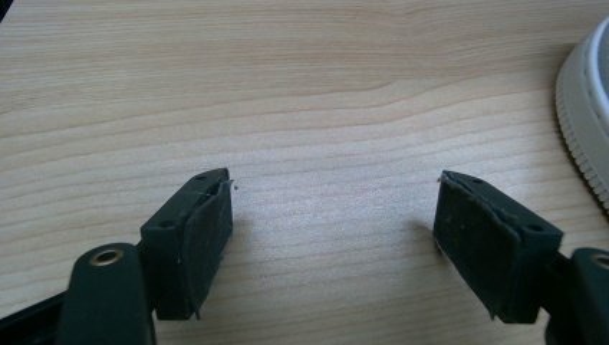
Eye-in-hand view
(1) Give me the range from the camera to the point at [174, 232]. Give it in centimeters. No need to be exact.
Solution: The point at [174, 232] sits about 6 cm away.
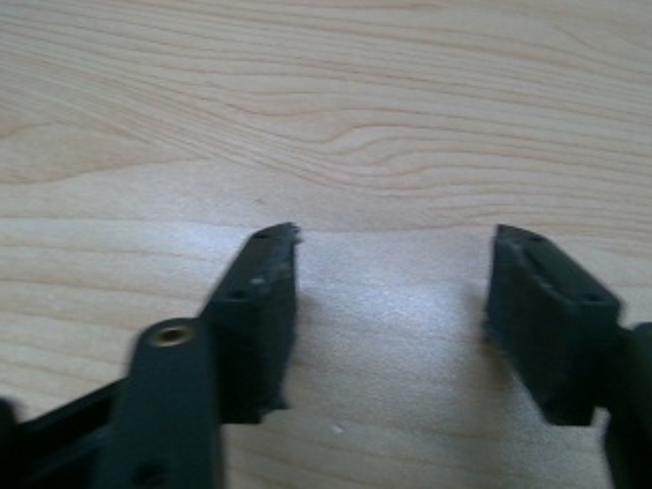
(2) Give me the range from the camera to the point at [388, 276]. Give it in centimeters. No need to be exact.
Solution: The point at [388, 276] sits about 11 cm away.
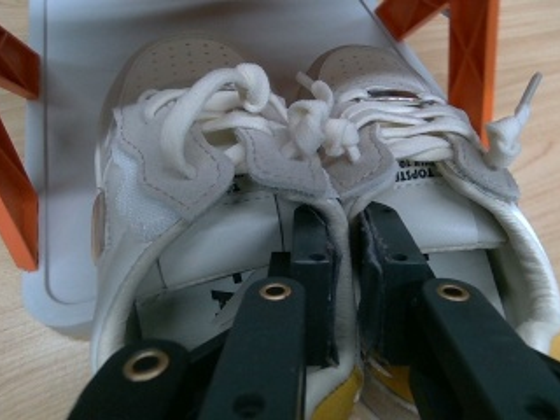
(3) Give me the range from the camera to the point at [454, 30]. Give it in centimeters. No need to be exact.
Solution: The point at [454, 30] sits about 20 cm away.
